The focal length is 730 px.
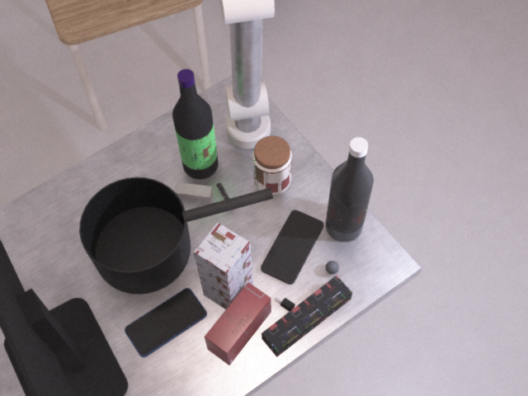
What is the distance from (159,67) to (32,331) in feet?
5.337

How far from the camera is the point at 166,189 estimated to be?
1413 mm

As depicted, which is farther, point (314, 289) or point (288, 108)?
point (288, 108)

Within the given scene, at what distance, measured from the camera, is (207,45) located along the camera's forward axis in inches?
103.73

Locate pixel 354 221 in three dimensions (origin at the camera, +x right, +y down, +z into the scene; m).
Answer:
(0.172, 0.045, 1.391)

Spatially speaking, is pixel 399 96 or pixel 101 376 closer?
pixel 101 376

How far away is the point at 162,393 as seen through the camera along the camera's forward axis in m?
1.327

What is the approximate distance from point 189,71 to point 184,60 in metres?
1.336

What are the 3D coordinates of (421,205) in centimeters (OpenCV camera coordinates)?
(49.7, 2.5, 230.9)

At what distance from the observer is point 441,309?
214.2 centimetres

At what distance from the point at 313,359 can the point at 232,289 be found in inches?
33.59

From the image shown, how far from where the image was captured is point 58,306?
55.10 inches

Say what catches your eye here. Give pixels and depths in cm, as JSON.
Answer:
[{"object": "bottle", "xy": [350, 194], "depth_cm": 130.2}, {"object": "box", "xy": [223, 265], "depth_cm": 122.8}]

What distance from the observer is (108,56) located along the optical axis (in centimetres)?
261.7

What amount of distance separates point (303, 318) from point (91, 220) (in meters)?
0.451

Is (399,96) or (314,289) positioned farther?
(399,96)

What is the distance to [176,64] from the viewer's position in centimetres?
259.5

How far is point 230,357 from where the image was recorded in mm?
1319
